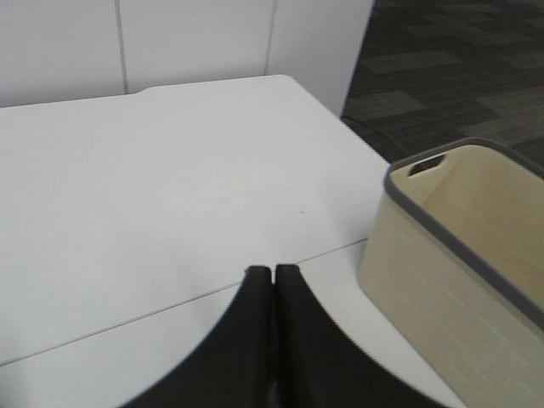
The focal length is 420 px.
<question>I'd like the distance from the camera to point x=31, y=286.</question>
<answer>580 mm.</answer>
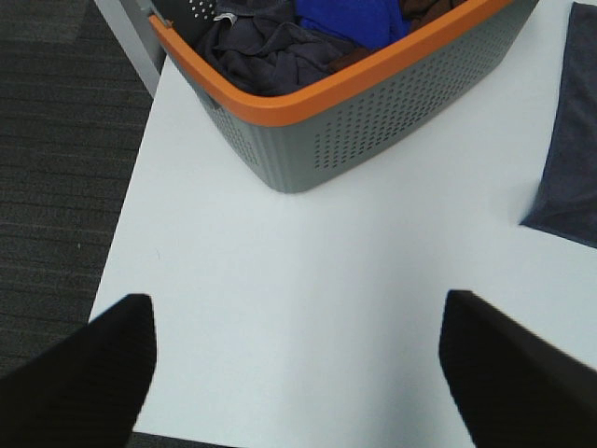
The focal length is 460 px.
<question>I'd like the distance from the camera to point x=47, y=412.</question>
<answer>71 mm.</answer>
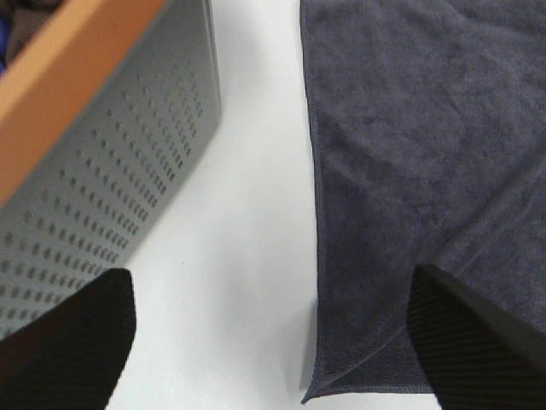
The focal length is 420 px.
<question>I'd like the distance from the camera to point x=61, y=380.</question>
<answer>81 mm.</answer>
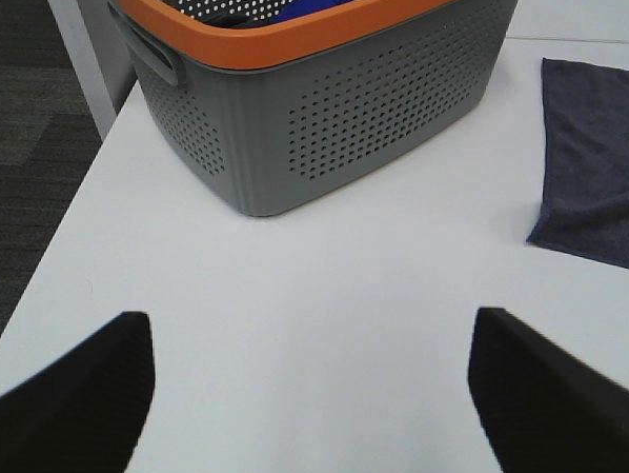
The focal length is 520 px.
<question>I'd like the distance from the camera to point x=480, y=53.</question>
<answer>500 mm.</answer>
